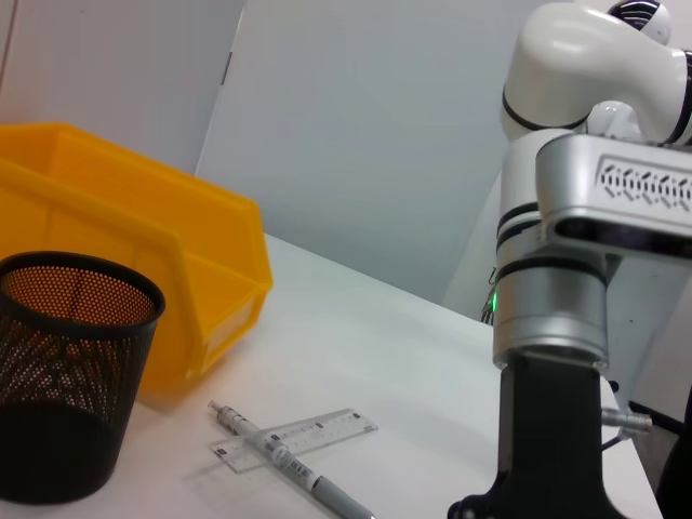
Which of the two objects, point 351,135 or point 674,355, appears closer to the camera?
point 351,135

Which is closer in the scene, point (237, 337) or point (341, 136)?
point (237, 337)

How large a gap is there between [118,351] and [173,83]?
520 mm

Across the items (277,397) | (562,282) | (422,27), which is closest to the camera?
(562,282)

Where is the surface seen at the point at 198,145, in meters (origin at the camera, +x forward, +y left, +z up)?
(0.906, 0.192, 0.160)

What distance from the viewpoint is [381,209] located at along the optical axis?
93.1cm

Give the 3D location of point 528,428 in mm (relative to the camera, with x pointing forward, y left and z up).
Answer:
(285, -81, -72)

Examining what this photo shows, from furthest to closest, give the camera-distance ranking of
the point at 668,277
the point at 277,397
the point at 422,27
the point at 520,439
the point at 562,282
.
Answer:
the point at 668,277 → the point at 422,27 → the point at 277,397 → the point at 562,282 → the point at 520,439

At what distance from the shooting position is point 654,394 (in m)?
2.85

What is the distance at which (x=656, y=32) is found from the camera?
1903mm

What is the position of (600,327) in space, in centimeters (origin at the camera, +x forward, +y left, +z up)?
(31.1, -12.3, -3.1)

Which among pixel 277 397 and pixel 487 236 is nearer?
pixel 277 397

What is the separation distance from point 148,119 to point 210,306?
30.6cm

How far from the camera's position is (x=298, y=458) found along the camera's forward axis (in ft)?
1.44

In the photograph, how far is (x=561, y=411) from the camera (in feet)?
0.95

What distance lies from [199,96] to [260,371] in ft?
1.47

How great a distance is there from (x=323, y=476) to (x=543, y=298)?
199 mm

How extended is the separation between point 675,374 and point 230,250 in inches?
109.30

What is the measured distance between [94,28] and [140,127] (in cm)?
15.7

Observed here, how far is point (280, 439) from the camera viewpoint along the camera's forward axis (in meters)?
0.44

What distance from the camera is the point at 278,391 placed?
511 mm

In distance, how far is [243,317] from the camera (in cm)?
50.9

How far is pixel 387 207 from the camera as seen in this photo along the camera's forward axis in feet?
3.05
